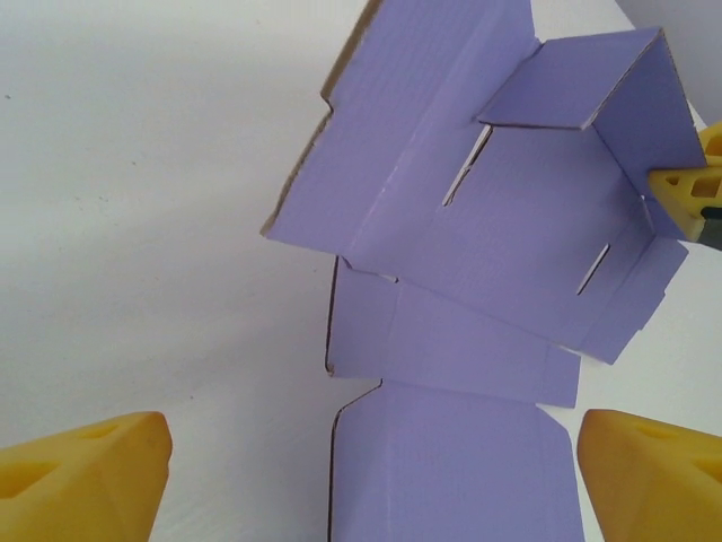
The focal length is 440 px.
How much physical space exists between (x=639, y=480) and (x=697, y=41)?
0.736m

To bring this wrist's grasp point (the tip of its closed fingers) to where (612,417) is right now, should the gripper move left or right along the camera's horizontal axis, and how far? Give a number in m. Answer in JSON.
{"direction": "right", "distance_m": 0.046}

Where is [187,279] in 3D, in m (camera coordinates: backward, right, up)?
(-0.225, -0.086, -0.004)

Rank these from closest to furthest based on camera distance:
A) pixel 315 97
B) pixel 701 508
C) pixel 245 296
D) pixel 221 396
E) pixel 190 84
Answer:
pixel 701 508 < pixel 221 396 < pixel 245 296 < pixel 190 84 < pixel 315 97

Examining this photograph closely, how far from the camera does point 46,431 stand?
0.582ft

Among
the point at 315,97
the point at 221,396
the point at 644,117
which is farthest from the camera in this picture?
the point at 315,97

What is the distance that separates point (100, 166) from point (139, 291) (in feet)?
0.236

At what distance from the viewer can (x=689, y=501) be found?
6.3 cm

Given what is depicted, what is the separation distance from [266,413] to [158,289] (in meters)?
0.081

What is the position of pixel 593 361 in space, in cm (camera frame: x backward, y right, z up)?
(-32.3, 17.4, -6.7)

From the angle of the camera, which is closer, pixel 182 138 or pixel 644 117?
pixel 644 117

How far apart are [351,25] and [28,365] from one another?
0.324 meters

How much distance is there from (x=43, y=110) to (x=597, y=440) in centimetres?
27.8

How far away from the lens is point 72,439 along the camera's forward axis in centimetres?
7.8

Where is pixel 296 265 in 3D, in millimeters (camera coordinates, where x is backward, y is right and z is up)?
(-253, -35, 3)

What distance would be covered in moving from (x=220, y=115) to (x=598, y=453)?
26.2cm

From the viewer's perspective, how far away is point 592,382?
314 millimetres

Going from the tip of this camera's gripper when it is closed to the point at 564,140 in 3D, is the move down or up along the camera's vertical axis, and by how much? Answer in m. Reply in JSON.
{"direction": "up", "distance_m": 0.092}

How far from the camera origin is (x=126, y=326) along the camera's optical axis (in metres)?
0.205

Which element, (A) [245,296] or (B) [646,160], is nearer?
(B) [646,160]

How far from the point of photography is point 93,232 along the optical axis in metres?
0.214

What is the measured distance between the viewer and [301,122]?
296 mm

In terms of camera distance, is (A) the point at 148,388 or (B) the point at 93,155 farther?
(B) the point at 93,155

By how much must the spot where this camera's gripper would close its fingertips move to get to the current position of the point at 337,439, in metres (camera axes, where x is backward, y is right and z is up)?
(-0.129, -0.012, -0.050)

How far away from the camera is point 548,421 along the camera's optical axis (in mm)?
281

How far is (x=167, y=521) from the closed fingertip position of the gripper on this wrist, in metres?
0.139

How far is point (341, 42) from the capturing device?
34.4 centimetres
